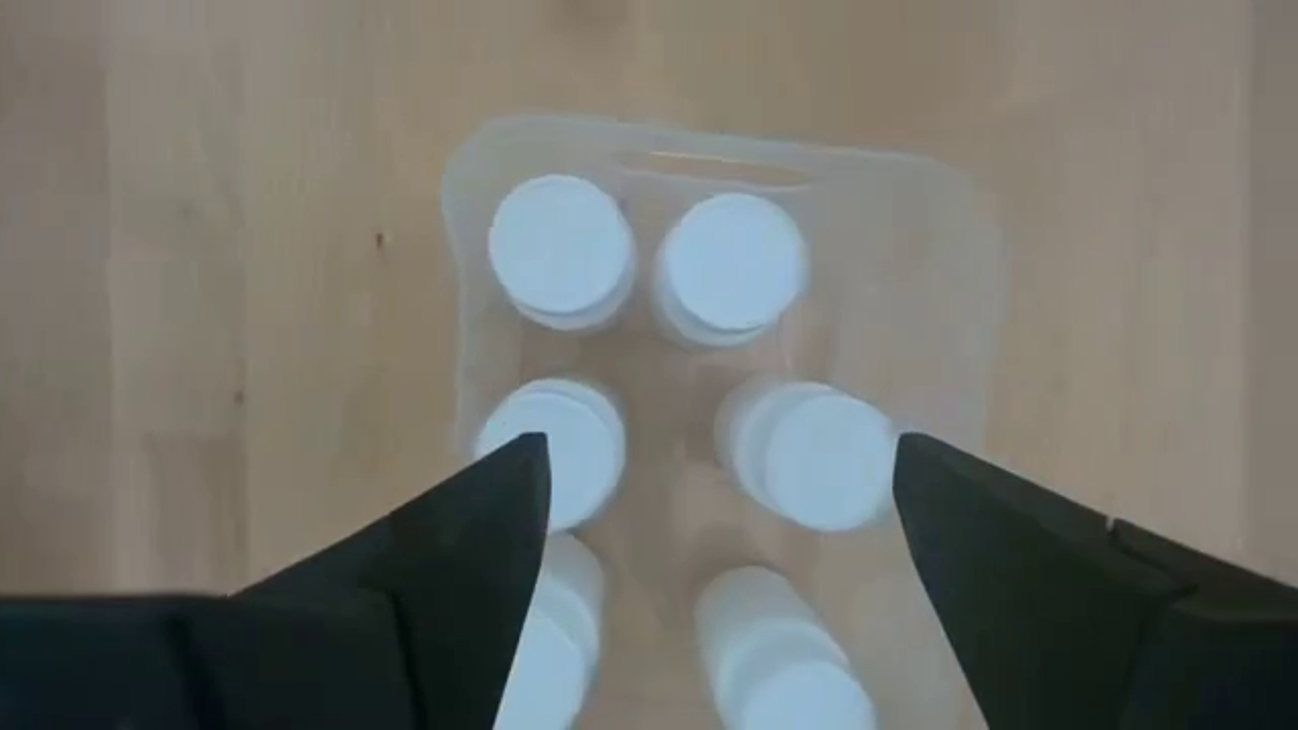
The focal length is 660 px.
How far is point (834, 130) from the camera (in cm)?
23.6
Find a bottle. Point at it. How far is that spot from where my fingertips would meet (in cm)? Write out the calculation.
Where the fingertips would meet: at (712, 475), depth ~ 10.9 cm
Bottle: at (560, 242), depth ~ 16.3 cm
Ahead = object depth - fingertip depth = 16.3 - 10.9 = 5.4 cm
Right of the fingertips ~ -3.2 cm
Down from the fingertips ~ -4.9 cm
Total distance = sqrt(ahead**2 + right**2 + down**2) = sqrt(5.4**2 + (-3.2)**2 + (-4.9)**2) = 8.0 cm
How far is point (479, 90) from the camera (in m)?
0.23
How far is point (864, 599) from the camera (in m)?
0.24
